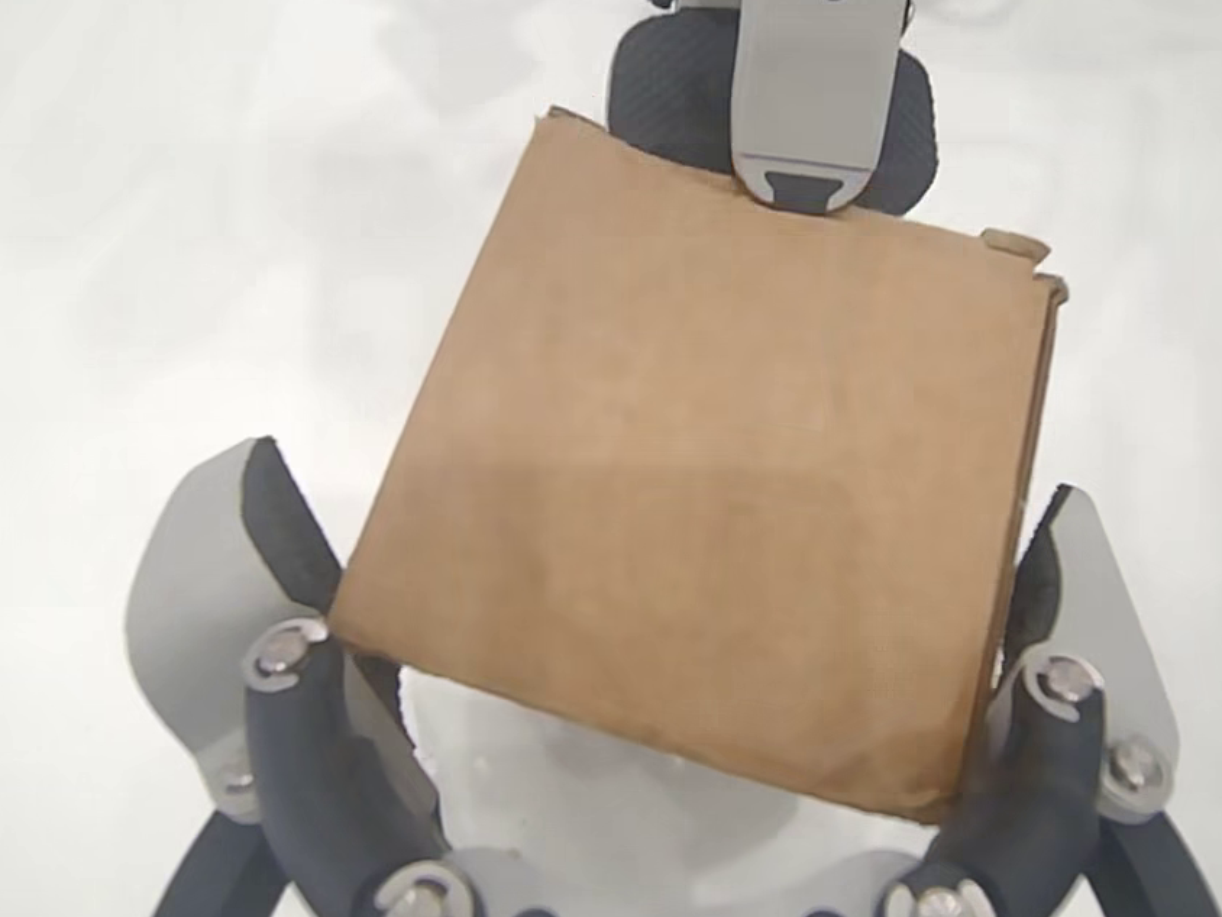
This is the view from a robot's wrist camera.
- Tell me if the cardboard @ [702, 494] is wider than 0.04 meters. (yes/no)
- Yes
